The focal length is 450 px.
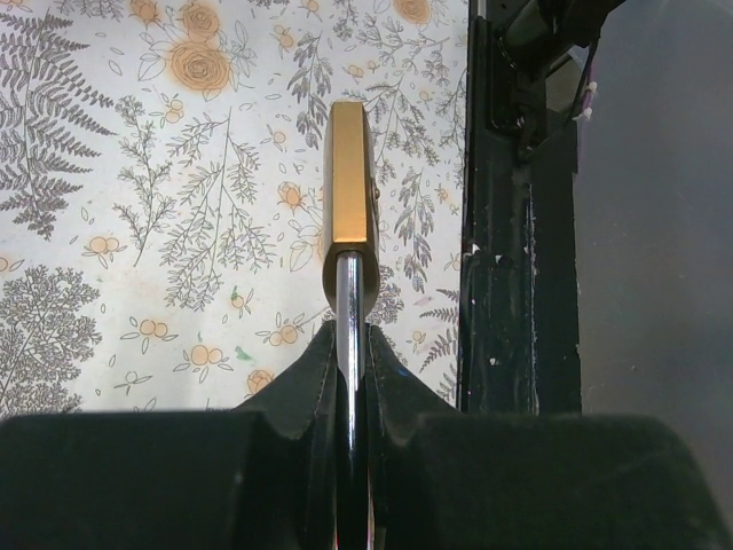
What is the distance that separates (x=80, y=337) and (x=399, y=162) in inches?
10.58

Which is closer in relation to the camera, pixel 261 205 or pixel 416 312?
pixel 261 205

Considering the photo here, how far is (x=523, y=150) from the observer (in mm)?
434

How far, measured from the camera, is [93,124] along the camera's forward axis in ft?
0.975

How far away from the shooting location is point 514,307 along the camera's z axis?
15.69 inches

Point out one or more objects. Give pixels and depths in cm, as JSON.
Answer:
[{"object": "brass padlock", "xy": [347, 172], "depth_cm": 11.5}]

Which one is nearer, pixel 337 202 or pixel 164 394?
pixel 337 202

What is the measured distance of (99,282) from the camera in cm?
27.8

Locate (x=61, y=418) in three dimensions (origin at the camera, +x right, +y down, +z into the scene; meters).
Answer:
(-0.023, 0.011, 0.034)

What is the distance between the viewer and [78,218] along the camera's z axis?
0.925ft

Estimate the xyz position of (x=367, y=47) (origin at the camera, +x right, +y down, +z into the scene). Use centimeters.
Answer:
(0.9, -20.6, 39.7)

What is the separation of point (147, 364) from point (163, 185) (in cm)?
12.1

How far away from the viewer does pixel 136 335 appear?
28.0cm

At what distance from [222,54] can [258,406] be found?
338mm

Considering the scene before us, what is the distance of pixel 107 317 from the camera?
276 millimetres

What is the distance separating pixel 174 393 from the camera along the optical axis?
0.281 meters

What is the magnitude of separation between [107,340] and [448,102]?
346 millimetres

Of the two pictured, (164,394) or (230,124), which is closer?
(164,394)
